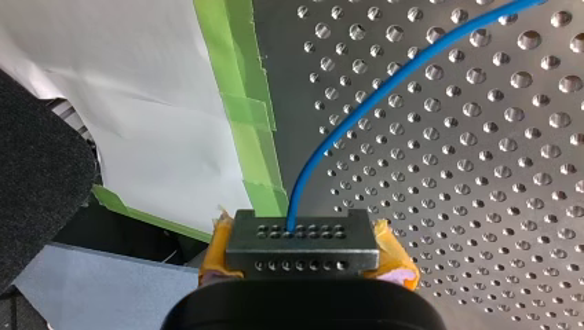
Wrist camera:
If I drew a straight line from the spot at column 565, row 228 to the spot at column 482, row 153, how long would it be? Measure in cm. approx. 6.7cm
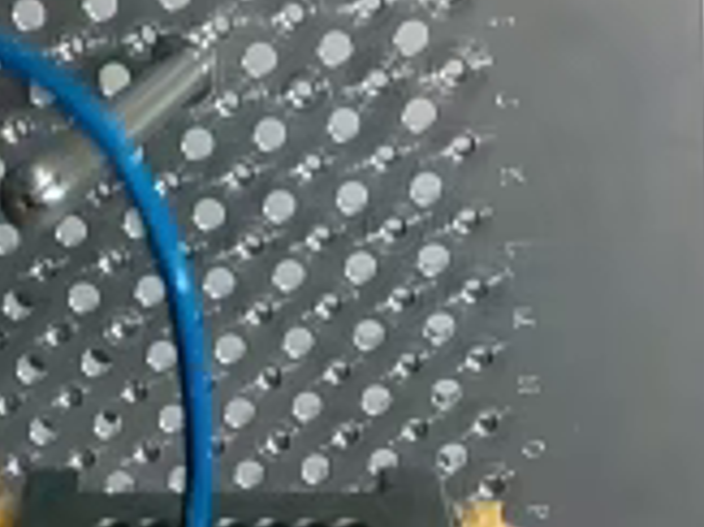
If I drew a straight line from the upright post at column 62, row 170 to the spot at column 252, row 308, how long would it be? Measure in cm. approx. 16.5cm
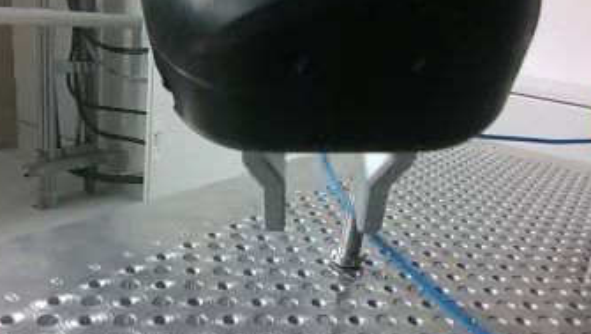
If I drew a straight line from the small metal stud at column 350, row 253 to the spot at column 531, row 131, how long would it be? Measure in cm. approx. 92.5cm
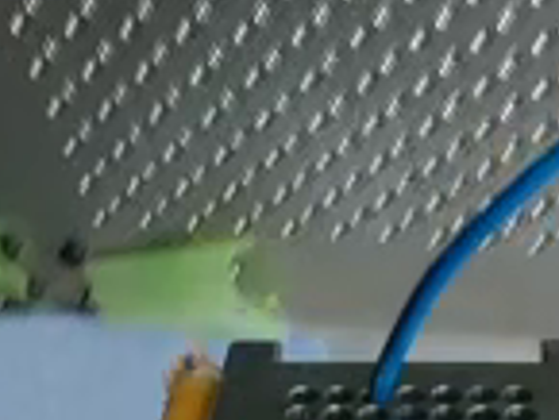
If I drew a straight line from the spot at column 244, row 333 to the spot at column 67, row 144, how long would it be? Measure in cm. approx. 11.7cm
